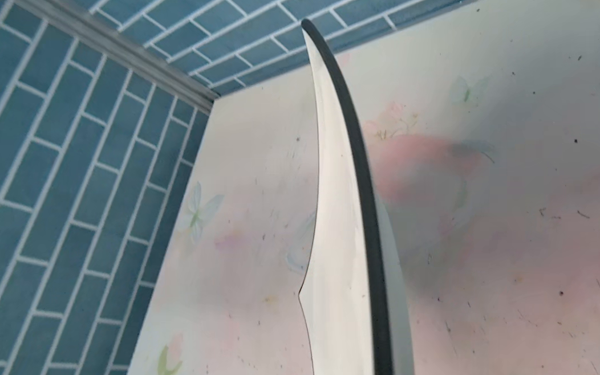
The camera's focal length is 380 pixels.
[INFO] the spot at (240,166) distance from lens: 655 mm
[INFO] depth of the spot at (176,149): 812 mm
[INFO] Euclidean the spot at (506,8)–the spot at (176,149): 633 mm
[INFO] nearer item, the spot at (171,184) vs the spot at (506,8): The spot at (506,8)
